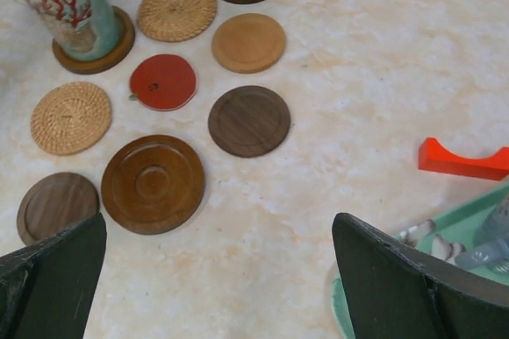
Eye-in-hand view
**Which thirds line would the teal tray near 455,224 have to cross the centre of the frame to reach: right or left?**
left

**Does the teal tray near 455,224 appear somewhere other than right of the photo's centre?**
no

